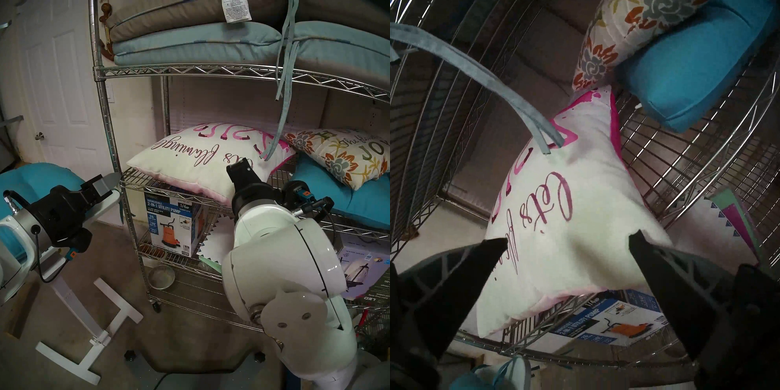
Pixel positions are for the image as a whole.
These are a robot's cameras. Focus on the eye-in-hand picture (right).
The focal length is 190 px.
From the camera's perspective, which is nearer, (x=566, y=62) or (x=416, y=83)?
(x=416, y=83)

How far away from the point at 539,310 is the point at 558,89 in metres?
0.67

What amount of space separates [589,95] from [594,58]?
0.08 m

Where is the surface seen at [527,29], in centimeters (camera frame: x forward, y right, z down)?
(53.7, -17.9, -54.5)

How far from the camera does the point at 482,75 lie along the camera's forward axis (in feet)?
0.40

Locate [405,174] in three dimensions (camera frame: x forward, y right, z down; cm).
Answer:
(29.9, -34.3, -3.8)

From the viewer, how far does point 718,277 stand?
0.07 m

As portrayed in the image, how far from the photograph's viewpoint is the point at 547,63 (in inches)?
23.73

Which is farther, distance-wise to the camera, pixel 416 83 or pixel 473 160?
pixel 473 160

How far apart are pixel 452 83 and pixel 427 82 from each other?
88mm

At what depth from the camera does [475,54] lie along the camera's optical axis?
326 millimetres

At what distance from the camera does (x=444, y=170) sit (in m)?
0.55

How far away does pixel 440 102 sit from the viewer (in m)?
0.31

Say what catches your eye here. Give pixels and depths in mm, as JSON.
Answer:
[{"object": "white cushion", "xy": [561, 217], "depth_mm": 184}]

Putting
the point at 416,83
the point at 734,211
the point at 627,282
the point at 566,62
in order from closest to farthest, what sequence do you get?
1. the point at 627,282
2. the point at 416,83
3. the point at 734,211
4. the point at 566,62

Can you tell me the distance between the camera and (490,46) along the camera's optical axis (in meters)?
0.36

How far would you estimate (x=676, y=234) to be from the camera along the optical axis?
0.58 m

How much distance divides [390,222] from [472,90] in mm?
368
